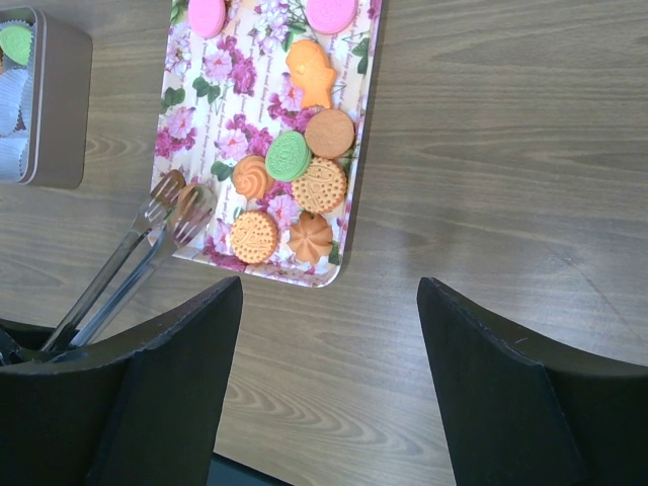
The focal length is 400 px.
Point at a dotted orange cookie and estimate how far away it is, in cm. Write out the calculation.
Position in the image: (320, 189)
Edges: (303, 208), (340, 166)
Size in the image = sqrt((340 - 303)**2 + (208 - 166)**2) = 56 px
Actual size ~ 4.7 cm
Distance from the camera = focal length * actual size / size in the image = 400 * 4.7 / 56 = 33.6 cm
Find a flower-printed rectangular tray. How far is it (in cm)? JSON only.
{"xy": [230, 98], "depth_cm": 37.5}
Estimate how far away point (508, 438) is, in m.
0.075
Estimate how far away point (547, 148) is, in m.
0.283
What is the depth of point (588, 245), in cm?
27.5
